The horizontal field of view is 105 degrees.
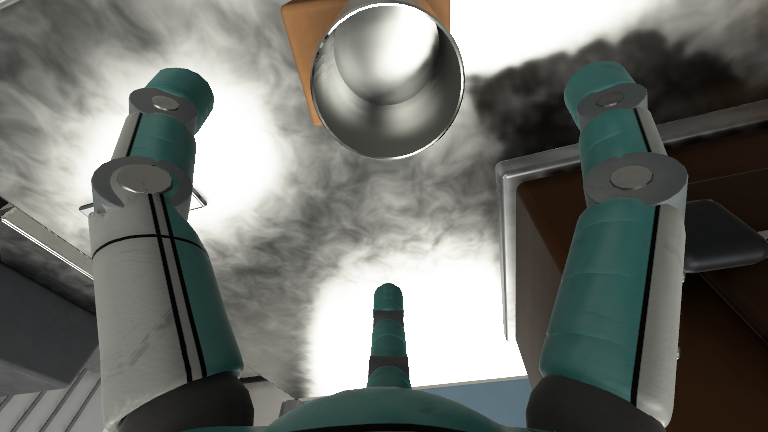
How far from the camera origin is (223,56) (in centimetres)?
36.7

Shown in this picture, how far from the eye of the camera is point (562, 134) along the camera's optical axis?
0.435m

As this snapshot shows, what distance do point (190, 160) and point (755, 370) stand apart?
383 millimetres

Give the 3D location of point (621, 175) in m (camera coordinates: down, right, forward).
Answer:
(-0.009, 0.053, 0.066)

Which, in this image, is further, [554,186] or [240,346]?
[240,346]

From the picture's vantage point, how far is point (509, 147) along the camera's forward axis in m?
0.450

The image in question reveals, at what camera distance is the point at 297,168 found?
47.5 cm

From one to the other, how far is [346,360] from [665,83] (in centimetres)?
98.1

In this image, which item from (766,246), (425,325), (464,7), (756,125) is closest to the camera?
(766,246)

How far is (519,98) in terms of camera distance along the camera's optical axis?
0.401m

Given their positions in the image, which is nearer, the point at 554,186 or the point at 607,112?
the point at 607,112

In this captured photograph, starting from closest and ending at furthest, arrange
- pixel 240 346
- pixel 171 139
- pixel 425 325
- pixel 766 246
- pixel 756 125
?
pixel 171 139 < pixel 766 246 < pixel 756 125 < pixel 425 325 < pixel 240 346

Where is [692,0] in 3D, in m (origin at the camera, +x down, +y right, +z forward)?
(-0.237, 0.340, 0.329)

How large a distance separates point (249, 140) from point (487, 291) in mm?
587

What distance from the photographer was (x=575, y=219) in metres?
0.366

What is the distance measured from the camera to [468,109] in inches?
16.17

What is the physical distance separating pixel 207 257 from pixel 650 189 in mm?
94

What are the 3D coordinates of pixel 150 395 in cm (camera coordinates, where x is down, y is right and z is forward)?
(2.6, -3.4, 4.4)

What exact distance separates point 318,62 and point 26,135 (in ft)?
1.721

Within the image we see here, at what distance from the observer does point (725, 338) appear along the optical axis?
24.2 centimetres

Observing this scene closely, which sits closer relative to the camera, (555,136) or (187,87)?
(187,87)

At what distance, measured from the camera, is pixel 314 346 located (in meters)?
0.891

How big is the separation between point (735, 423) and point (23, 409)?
200.1cm
